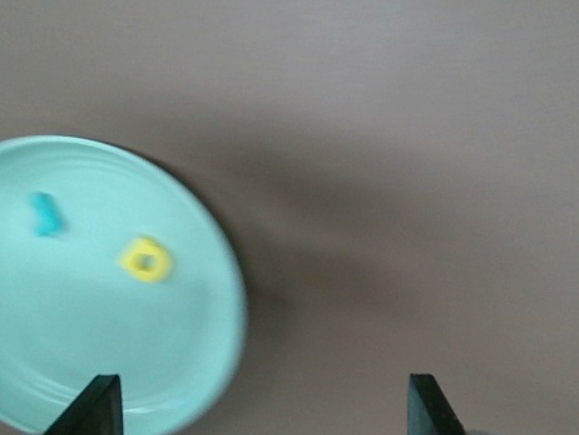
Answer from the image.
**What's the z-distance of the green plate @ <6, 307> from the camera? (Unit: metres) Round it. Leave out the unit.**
0.32

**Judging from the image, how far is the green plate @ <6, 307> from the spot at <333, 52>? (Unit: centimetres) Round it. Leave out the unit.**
26

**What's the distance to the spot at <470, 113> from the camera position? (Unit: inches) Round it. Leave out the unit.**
11

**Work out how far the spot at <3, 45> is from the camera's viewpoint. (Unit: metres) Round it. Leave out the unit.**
0.28

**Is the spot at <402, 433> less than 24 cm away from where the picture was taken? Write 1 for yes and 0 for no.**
0

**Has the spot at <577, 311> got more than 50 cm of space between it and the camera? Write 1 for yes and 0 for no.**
0

